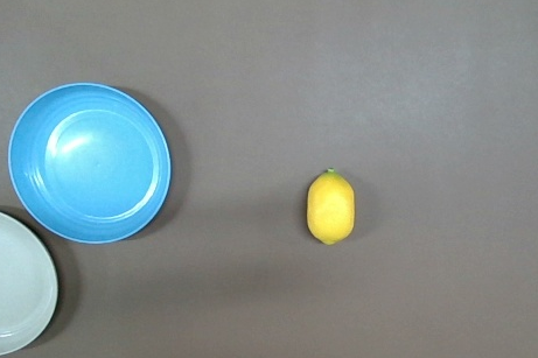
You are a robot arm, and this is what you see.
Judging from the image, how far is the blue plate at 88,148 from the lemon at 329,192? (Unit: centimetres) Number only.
31.2

